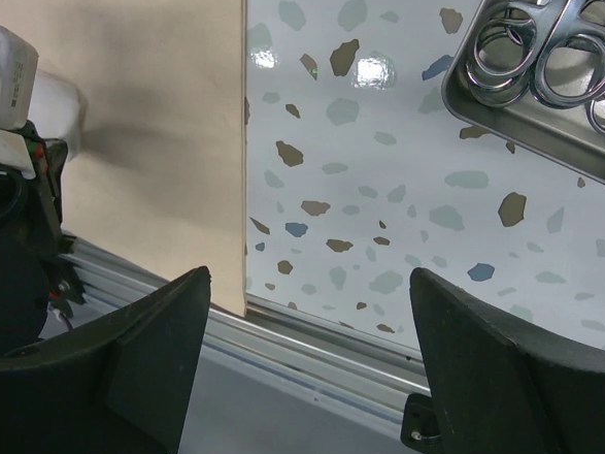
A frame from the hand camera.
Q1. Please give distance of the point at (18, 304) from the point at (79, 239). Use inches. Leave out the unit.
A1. 12.9

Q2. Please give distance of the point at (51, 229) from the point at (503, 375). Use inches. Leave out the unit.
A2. 10.2

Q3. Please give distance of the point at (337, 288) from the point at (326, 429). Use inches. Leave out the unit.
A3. 8.4

